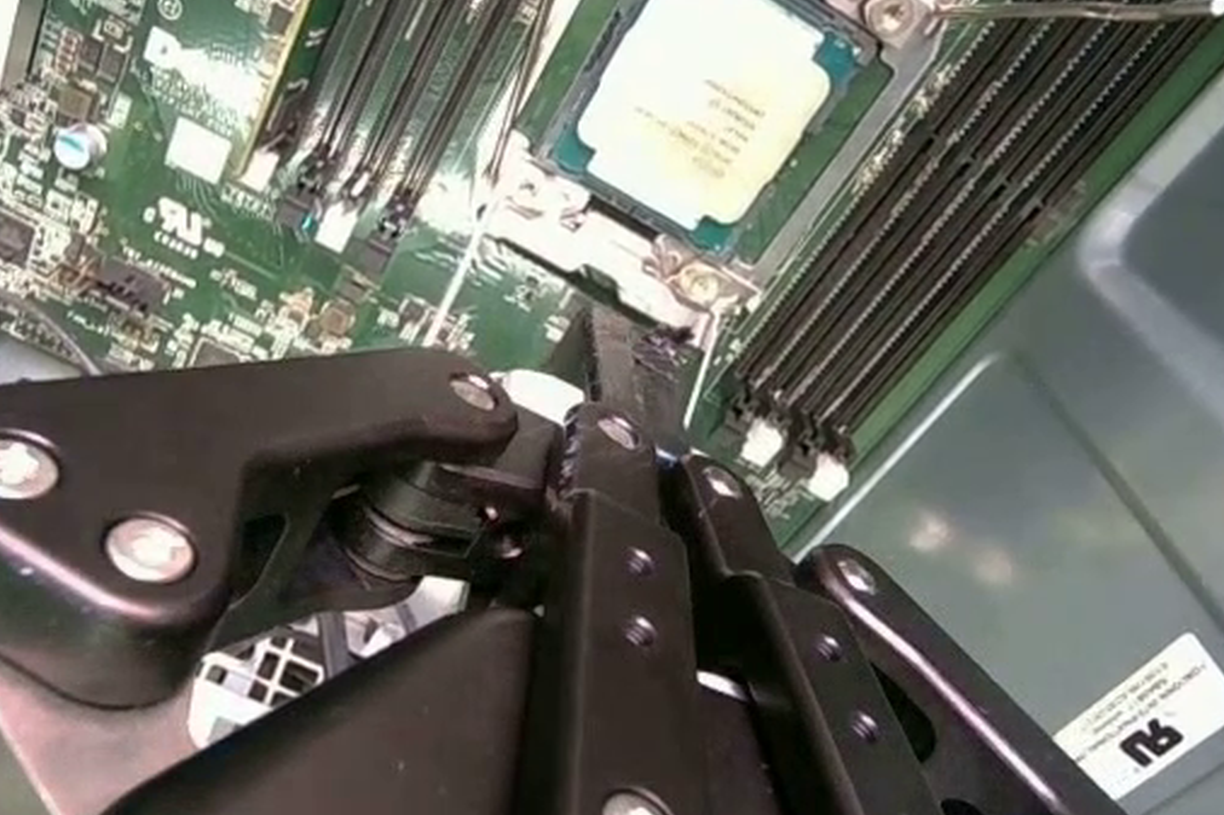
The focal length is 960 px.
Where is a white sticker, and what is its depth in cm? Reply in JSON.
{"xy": [1181, 697], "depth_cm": 14.7}
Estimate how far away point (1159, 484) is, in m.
0.17
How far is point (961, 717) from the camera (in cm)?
10.3
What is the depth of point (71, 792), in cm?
6.1
